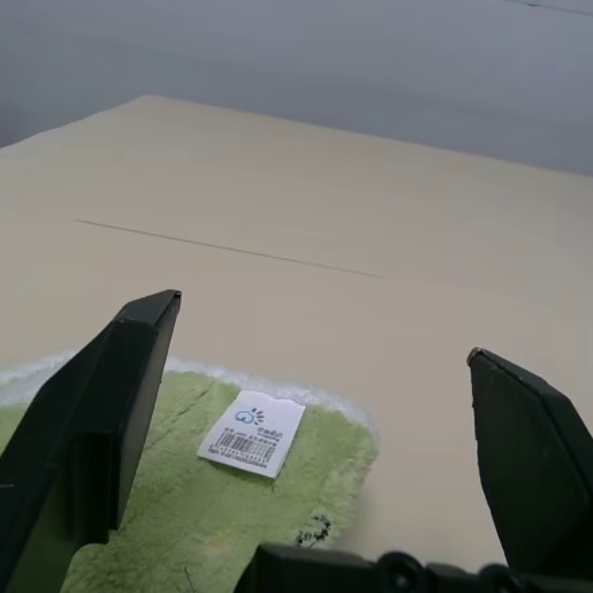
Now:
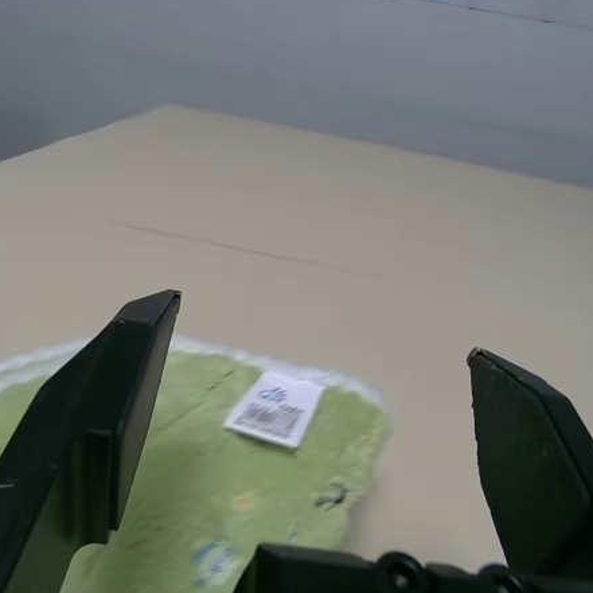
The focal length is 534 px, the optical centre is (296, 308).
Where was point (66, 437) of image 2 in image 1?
on the gripper
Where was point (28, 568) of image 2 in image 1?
on the gripper
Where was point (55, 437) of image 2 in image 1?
on the gripper
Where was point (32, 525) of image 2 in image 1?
on the gripper
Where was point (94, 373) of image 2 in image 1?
on the gripper
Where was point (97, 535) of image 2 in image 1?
on the gripper
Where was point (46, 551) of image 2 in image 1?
on the gripper
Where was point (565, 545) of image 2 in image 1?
on the gripper
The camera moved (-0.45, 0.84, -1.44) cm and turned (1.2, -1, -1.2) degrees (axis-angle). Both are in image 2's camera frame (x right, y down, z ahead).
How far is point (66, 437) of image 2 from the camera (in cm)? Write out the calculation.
In image 1: it moves with the camera, so can't triangulate
Depth by eye ≈ 7.5 cm
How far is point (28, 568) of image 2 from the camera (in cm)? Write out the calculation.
In image 1: it moves with the camera, so can't triangulate
Depth by eye ≈ 6.3 cm
